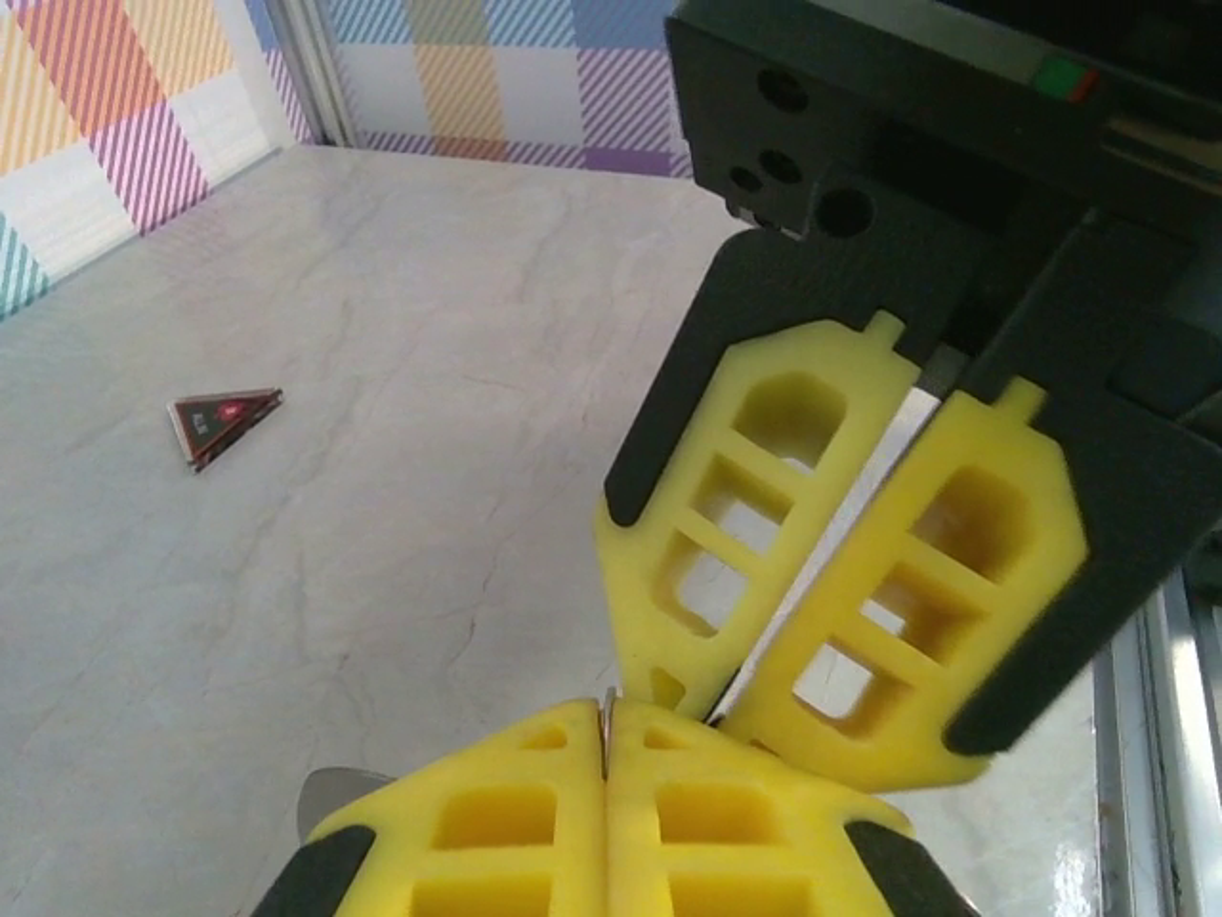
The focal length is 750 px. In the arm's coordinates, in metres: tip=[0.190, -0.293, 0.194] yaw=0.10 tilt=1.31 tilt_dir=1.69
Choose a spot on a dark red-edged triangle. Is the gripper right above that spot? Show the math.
Dark red-edged triangle: at (222, 423)
Where the gripper would land: below the image
Error right in the image: about -0.228 m
Error up in the image: about 0.287 m
Image right, in the arm's axes = (cos(yaw), sin(yaw)) = (cos(0.10), sin(0.10)) = (0.995, 0.100)
Image up, in the arm's axes = (-sin(yaw), cos(yaw)) = (-0.100, 0.995)
Move = error right * image right + error up * image up = -0.228 * (0.995, 0.100) + 0.287 * (-0.100, 0.995) = (-0.256, 0.263) m
New position = tip + move = (0.190, -0.293) + (-0.256, 0.263) = (-0.066, -0.030) m
Length of the move = sqrt((-0.256)^2 + 0.263^2) = 0.367 m
Lined up (within 0.02 m)? 0.367 >= 0.02, so no
